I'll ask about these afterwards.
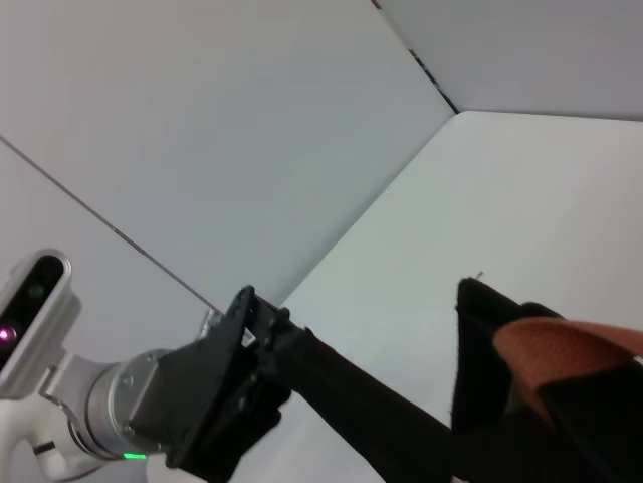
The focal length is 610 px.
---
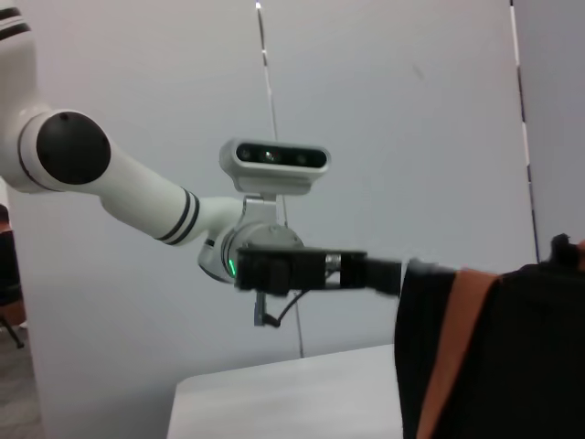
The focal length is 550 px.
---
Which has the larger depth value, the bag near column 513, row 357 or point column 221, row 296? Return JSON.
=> {"result": "point column 221, row 296"}
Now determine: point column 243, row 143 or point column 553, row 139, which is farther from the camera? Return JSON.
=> {"result": "point column 553, row 139"}
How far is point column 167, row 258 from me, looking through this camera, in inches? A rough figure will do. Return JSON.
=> {"result_in": 32}
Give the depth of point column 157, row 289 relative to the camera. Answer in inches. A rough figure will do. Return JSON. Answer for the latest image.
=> {"result_in": 32}
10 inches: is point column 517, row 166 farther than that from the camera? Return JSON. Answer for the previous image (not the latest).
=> {"result": true}
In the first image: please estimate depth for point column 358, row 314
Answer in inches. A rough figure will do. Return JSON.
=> {"result_in": 25}
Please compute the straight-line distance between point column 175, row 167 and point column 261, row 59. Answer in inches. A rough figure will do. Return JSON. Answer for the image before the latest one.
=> {"result_in": 6}
